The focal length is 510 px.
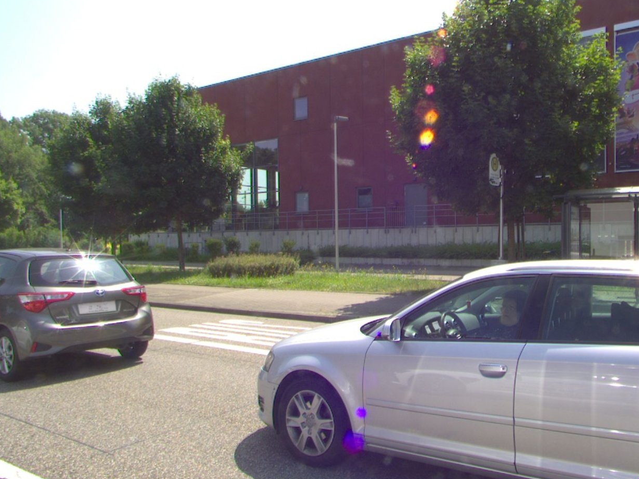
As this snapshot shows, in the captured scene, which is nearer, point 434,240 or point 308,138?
point 434,240

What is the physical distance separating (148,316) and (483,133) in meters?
7.93

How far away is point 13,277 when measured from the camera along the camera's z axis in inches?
261

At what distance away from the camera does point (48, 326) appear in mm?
6306

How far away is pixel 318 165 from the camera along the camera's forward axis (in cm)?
3258

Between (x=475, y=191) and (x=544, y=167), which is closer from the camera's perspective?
(x=475, y=191)

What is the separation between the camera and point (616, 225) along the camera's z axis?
20.1 metres

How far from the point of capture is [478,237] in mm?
23978

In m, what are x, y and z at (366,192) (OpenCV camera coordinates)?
(3.37, -3.21, 35.95)

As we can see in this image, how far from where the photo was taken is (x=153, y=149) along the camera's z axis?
71.3ft

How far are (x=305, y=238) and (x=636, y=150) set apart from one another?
1821cm

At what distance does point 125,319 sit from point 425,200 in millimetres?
22622

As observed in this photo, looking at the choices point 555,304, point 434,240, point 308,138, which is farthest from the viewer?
point 308,138

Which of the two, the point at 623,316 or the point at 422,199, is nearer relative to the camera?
the point at 623,316

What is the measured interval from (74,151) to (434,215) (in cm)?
1781

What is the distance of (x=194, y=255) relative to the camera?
33309 mm

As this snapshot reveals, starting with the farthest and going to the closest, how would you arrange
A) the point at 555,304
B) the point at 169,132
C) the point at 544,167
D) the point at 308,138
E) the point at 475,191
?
the point at 308,138, the point at 169,132, the point at 544,167, the point at 475,191, the point at 555,304

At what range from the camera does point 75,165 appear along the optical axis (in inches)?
1005

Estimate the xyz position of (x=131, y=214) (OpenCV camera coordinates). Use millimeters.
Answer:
(-7816, -1000, 23060)

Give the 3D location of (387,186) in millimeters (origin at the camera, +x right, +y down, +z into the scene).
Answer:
(3958, -2951, 29265)

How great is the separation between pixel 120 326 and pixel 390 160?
937 inches

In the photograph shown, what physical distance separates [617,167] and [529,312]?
2225 cm

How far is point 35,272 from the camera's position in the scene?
6.62m
